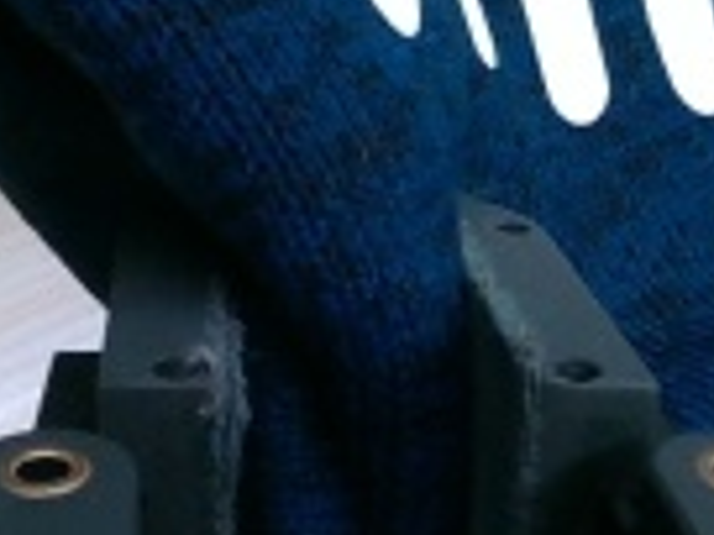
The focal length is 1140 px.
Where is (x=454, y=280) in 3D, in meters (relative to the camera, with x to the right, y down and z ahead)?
(0.007, 0.001, 0.091)

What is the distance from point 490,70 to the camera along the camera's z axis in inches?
4.54

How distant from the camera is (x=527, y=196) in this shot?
0.389ft

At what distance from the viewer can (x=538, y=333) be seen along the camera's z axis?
0.268 feet

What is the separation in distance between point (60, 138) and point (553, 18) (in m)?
0.058

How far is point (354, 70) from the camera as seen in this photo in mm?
86

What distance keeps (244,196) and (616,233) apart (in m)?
0.059

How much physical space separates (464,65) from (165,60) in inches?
1.26

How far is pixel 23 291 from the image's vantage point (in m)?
0.305

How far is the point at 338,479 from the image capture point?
9.0 cm

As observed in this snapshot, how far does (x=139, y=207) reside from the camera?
0.096 m

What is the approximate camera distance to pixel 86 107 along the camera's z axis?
9.4 cm

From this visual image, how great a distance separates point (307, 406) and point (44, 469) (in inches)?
0.99

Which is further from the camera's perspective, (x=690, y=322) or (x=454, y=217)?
(x=690, y=322)

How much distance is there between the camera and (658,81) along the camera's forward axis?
0.463 feet

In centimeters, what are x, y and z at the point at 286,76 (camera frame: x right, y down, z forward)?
(-0.5, -1.4, 8.3)

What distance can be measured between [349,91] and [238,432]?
0.088 feet

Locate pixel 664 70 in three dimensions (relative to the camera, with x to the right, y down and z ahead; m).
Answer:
(0.036, -0.024, 0.142)

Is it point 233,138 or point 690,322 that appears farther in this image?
point 690,322

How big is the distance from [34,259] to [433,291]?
0.798 feet

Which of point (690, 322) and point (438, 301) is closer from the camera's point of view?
point (438, 301)
